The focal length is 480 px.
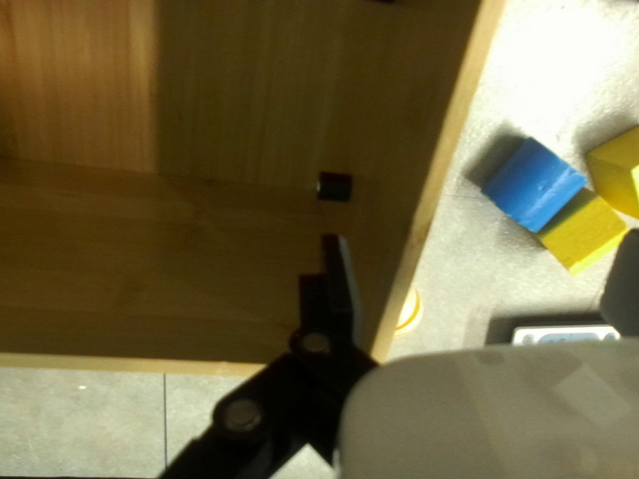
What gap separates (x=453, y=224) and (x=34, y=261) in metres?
0.24

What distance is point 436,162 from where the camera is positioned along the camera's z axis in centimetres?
12.8

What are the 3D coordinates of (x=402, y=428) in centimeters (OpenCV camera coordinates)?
(1.2, 2.8, 7.1)

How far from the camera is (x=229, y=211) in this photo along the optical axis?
0.23 meters

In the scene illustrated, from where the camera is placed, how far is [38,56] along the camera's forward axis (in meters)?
0.22

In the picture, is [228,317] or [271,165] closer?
[228,317]

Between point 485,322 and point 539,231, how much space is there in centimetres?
9.1

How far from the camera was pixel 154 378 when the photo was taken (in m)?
0.35

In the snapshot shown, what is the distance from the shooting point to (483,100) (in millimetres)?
270

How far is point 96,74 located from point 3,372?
23.6 centimetres

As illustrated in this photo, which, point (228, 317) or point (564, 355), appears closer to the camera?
point (564, 355)

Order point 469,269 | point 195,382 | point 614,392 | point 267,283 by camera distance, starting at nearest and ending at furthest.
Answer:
point 614,392 → point 267,283 → point 469,269 → point 195,382

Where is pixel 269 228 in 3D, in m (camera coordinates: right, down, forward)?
(-0.024, -0.005, 0.226)

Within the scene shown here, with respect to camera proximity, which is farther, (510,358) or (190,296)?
(190,296)

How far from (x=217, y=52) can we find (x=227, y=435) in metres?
0.19

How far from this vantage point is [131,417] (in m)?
0.37

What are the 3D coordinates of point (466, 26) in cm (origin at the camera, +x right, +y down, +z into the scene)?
(3.5, -5.1, 11.6)

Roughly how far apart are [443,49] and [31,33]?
0.19 m

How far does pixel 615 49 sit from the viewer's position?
0.26m

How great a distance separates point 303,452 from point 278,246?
27.0cm

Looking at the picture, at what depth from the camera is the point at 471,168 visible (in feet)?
0.95

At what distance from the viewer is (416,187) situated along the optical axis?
0.14 m

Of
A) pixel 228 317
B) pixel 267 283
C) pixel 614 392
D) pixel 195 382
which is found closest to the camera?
pixel 614 392
